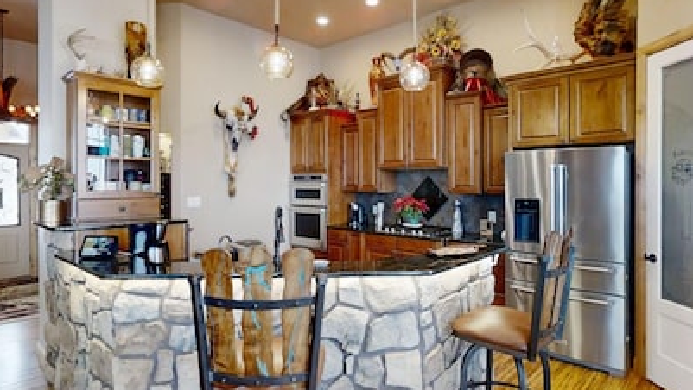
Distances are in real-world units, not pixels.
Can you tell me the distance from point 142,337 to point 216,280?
85 cm

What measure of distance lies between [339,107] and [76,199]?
11.7 feet

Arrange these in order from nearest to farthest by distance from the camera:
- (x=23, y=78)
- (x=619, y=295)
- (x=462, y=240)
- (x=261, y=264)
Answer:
(x=261, y=264)
(x=619, y=295)
(x=462, y=240)
(x=23, y=78)

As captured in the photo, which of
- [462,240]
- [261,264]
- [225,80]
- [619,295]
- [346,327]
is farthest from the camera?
[225,80]

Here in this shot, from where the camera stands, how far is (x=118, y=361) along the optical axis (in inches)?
87.9

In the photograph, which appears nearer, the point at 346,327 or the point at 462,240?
the point at 346,327

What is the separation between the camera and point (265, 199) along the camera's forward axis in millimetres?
6175

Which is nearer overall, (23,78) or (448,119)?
(448,119)

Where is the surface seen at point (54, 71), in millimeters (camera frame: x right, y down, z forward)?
(-2218, -943, 3483)

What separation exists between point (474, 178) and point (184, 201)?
3.24 metres

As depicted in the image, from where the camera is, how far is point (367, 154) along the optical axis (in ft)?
18.6

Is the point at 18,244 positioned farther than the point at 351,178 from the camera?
Yes

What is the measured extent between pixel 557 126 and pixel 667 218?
3.50ft

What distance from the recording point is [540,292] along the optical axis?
208cm

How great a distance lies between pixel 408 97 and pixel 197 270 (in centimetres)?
355

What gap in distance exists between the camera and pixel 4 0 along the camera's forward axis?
5.38 metres

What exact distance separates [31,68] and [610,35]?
7.75 meters

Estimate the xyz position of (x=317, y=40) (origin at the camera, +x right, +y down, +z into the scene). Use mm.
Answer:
(-418, -2215, 6507)

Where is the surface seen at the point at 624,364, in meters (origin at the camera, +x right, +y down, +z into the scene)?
(2.09, 1.27, 3.48)

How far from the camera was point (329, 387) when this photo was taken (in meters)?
2.35

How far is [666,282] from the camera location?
3.24 metres

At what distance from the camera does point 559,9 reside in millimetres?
4433

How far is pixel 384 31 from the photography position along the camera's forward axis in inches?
237
